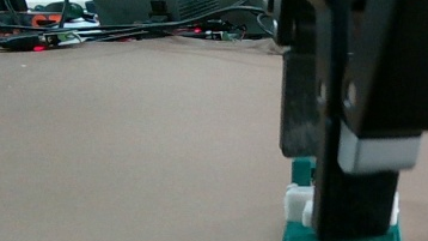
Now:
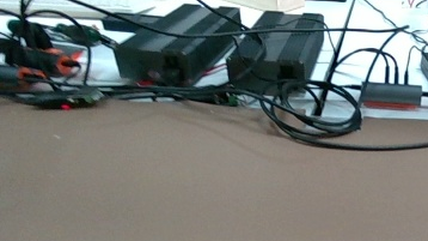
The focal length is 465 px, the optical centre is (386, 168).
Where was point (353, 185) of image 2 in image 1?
hidden
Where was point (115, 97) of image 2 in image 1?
[94, 40]
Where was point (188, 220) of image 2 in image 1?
[175, 106]
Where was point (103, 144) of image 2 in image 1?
[77, 67]
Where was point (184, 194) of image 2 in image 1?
[171, 91]
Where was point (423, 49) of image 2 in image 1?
out of view
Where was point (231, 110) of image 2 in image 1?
[224, 43]
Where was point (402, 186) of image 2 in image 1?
out of view
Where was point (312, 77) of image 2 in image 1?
hidden
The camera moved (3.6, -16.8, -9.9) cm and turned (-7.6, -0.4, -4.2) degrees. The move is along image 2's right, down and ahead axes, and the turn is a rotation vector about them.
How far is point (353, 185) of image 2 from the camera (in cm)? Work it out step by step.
Match in image 1: hidden, so can't triangulate
Estimated depth ≈ 53.7 cm
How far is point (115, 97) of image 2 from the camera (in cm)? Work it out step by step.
Match in image 1: (94, 40)
Lens distortion: small
Corrected for the turn = (94, 40) rotated by (7.6, 0.4, 4.2) degrees = (97, -51)
Parallax in y = -51 - 97 = -148 px
Pixels from centre = -51 - 168 = -219 px
Depth = (focal length × move down - pixels from centre × move ahead) / parallax = (465 × (-16.8) - (-219) × (-9.9)) / (-148) = (-7812 - 2168.1) / (-148) = -9980.1 / (-148) = 67.4 cm
